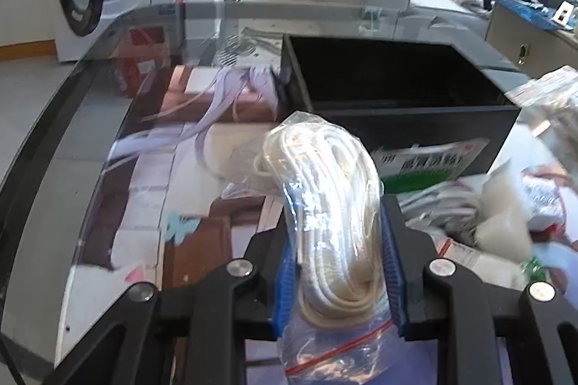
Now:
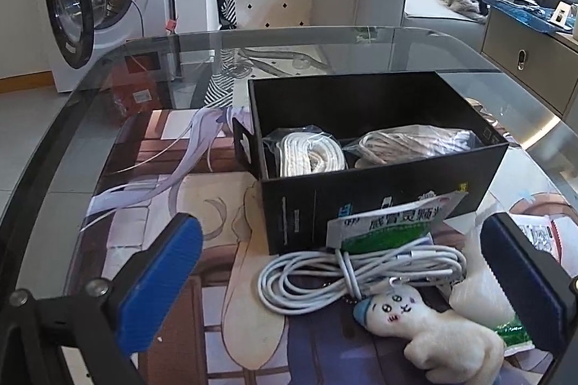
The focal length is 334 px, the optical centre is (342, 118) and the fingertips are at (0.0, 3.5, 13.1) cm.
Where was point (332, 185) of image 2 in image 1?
[368, 126]
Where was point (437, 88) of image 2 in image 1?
[454, 60]
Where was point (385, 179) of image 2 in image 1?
[413, 127]
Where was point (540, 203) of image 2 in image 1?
[543, 173]
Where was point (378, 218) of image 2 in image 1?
[410, 158]
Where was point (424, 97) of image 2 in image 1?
[442, 67]
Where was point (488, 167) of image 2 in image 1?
[501, 129]
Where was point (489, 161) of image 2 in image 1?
[502, 124]
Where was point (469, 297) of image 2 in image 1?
[495, 232]
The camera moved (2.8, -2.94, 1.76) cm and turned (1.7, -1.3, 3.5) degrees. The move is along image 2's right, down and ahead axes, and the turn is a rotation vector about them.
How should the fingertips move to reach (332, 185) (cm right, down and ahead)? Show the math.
Match in image 1: (368, 126)
Lens distortion: small
With the camera's turn undone = (368, 126) rotated by (-1.7, 1.3, -3.5) degrees = (376, 134)
Disparity in y = 134 - 185 = -51 px
Pixels from centre = 134 - 118 = 16 px
Depth = (focal length * move down - pixels from centre * move ahead) / disparity = (334 * (-2.94) - 16 * 1.76) / (-51) = (-981.96 - 28.16) / (-51) = -1010.12 / (-51) = 19.8 cm
Right of the camera = (x - centre x) * depth / focal length = (332 - 342) * 19.8 / 334 = -0.6 cm
Down from the camera = (y - centre y) * depth / focal length = (185 - 118) * 19.8 / 334 = 4.0 cm
From the fingertips = (right, down, depth) - fingertips = (-0.6, 4.0, 19.8) - (0.0, 3.5, 13.1) = (-0.6, 0.5, 6.7) cm
Between the fingers? no
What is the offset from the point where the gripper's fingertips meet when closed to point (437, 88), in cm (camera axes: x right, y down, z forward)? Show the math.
Match in image 1: (454, 60)
Lens distortion: too large to triangulate
Estimated depth ~ 30.4 cm
Right of the camera ~ 9.0 cm
Down from the camera ~ -2.8 cm
From the fingertips = (right, down, depth) - fingertips = (9.0, -2.8, 30.4) - (0.0, 3.5, 13.1) = (9.0, -6.3, 17.3) cm
Between the fingers? no
